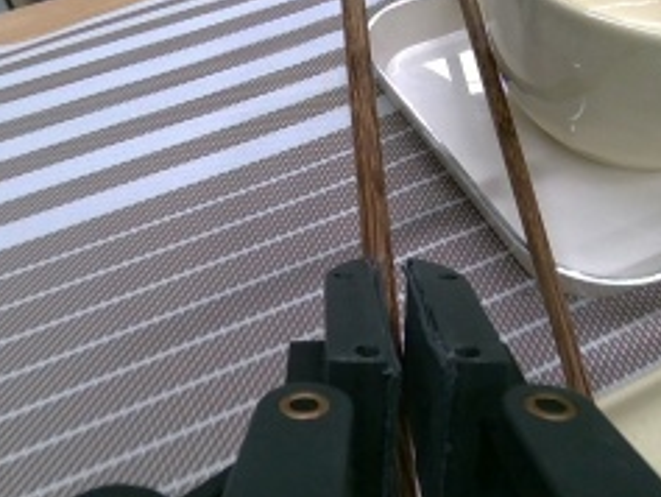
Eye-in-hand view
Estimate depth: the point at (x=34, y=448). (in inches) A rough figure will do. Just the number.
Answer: 6
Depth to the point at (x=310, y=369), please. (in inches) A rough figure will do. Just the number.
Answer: 3
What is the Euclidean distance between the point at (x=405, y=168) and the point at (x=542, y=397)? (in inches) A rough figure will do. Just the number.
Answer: 6
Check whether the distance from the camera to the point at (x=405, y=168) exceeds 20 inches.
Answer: no
